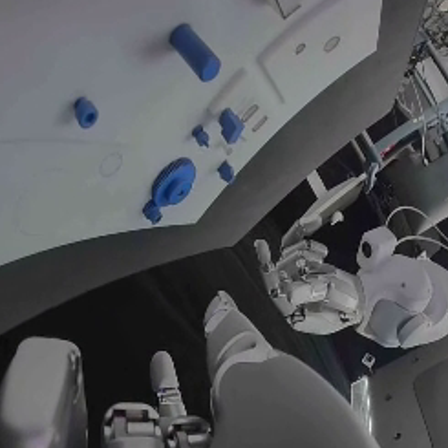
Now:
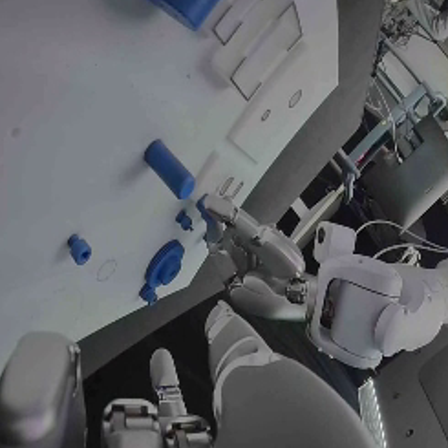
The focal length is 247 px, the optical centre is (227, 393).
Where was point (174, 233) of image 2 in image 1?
[188, 148]
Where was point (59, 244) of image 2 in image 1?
[65, 102]
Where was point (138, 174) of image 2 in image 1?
[161, 54]
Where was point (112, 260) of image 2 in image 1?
[118, 155]
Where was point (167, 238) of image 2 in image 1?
[180, 152]
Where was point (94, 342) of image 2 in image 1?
[87, 252]
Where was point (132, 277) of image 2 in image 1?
[137, 185]
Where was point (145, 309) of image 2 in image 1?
[146, 233]
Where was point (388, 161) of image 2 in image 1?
[414, 160]
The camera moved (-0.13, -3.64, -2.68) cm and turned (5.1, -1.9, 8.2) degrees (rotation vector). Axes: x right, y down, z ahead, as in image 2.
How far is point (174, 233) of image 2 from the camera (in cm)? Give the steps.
Same point in image 1: (188, 148)
Lens distortion: too large to triangulate
Depth ≈ 27.4 cm
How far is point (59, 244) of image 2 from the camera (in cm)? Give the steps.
Same point in image 1: (65, 102)
Lens distortion: too large to triangulate
Depth ≈ 12.8 cm
